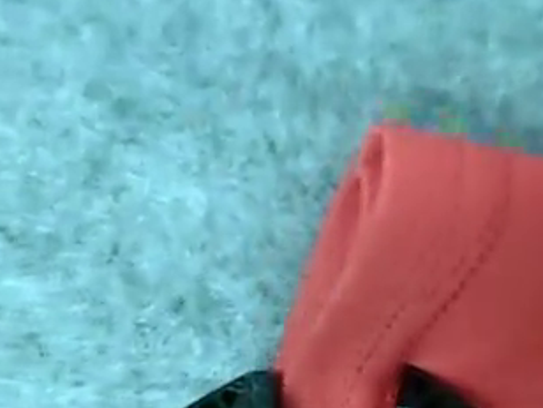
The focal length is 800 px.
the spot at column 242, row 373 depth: 5 inches
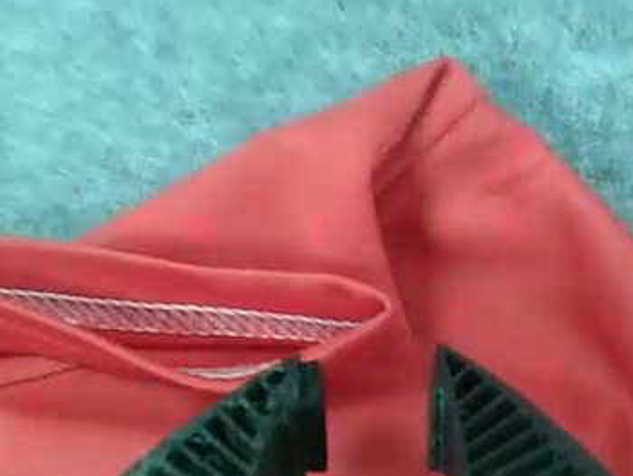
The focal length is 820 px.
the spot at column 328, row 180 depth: 6 inches
